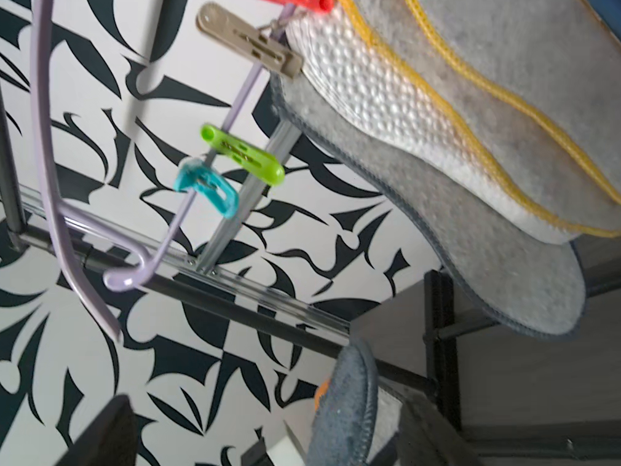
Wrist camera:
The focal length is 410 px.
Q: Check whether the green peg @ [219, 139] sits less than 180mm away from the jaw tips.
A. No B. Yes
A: B
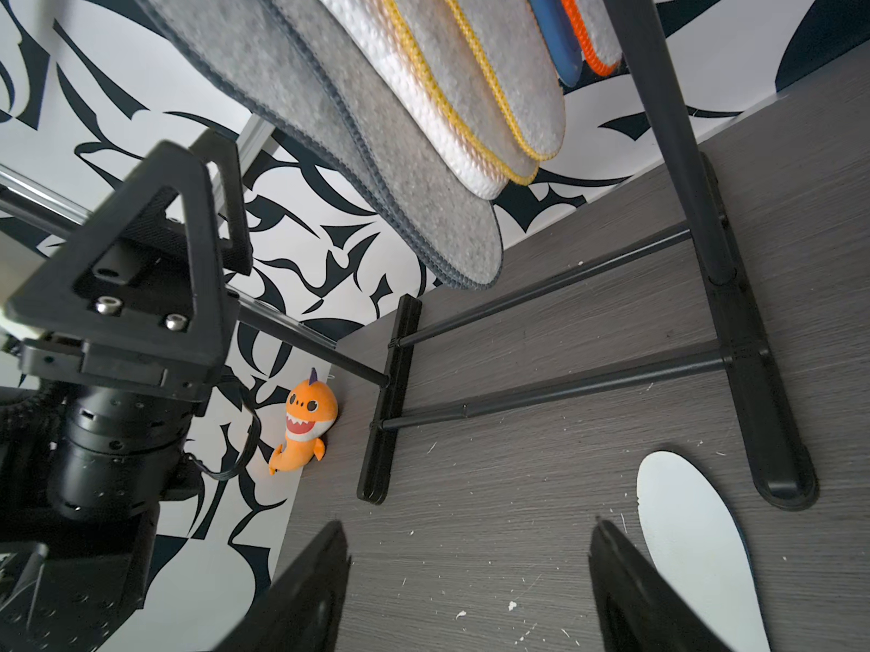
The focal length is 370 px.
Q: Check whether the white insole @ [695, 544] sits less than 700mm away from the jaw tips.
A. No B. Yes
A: B
